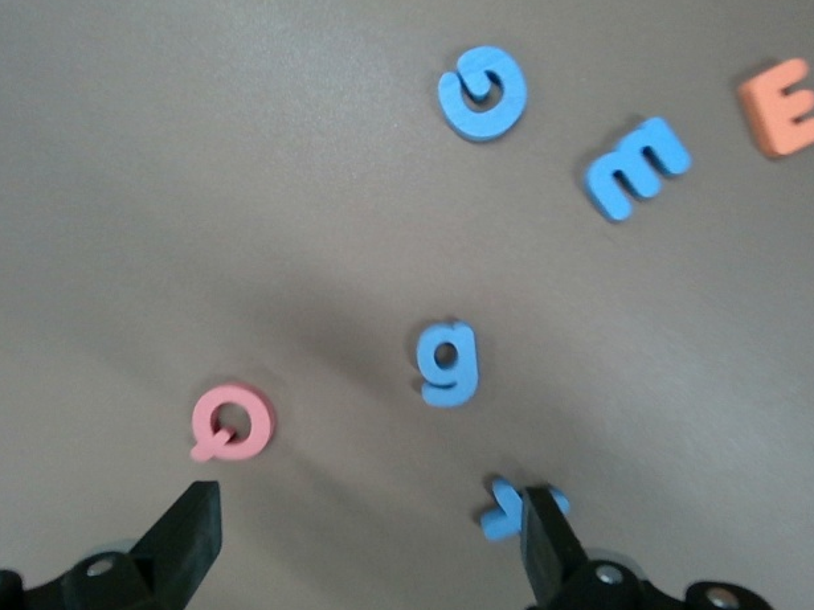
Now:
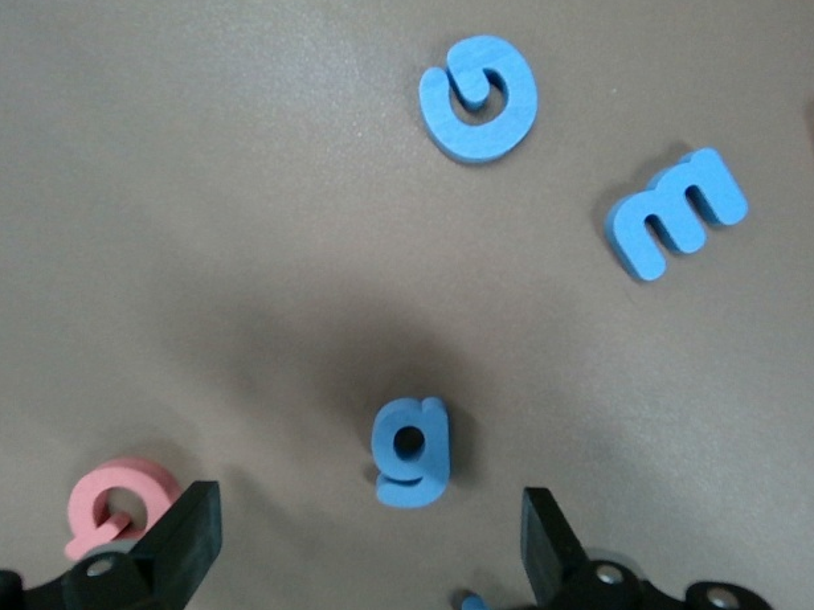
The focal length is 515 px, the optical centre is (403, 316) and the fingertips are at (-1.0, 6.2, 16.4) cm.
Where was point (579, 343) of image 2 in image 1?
[569, 272]
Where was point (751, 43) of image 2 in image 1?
[684, 36]
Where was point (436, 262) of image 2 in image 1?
[457, 218]
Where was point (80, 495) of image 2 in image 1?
[201, 408]
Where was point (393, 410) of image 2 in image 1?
[432, 332]
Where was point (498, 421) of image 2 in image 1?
[512, 335]
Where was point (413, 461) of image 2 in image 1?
[450, 369]
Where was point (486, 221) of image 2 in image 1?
[493, 184]
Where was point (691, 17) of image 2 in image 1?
[638, 20]
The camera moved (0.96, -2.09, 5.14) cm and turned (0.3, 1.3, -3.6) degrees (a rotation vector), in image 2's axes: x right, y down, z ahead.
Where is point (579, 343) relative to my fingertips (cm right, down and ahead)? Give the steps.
Same point in image 1: (569, 272)
Lens distortion: small
Without the rotation = (569, 272) rotated by (-0.3, -1.3, 3.6) degrees = (558, 285)
Shift in y = 285 - 343 = -58 px
Pixels from centre = 285 - 316 = -31 px
Depth = (focal length * move down - pixels from centre * move ahead) / shift = (515 * (-2.09) - (-31) * 5.14) / (-58) = (-1076.35 - (-159.34)) / (-58) = -917.01 / (-58) = 15.8 cm
Right of the camera = (x - centre x) * depth / focal length = (579 - 403) * 15.8 / 515 = 5.4 cm
Down from the camera = (y - centre y) * depth / focal length = (343 - 316) * 15.8 / 515 = 0.8 cm
From the fingertips = (right, down, depth) - fingertips = (5.4, 0.8, 15.8) - (-1.0, 6.2, 16.4) = (6.4, -5.4, -0.6) cm
Would closing now pinch that exact spot? no
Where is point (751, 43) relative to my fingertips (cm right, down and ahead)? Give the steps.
Same point in image 1: (684, 36)
Lens distortion: small
Without the rotation = (684, 36) rotated by (-0.3, -1.3, 3.6) degrees = (685, 60)
Shift in x = 685 - 751 = -66 px
Pixels from centre = 685 - 403 = 282 px
Depth = (focal length * move right - pixels from centre * move ahead) / shift = (515 * 0.96 - 282 * 5.14) / (-66) = (494.4 - 1449.48) / (-66) = -955.08 / (-66) = 14.5 cm
Right of the camera ~ 9.9 cm
Down from the camera ~ -7.8 cm
From the fingertips = (right, down, depth) - fingertips = (9.9, -7.8, 14.5) - (-1.0, 6.2, 16.4) = (10.9, -14.0, -1.9) cm
Would closing now pinch that exact spot? no
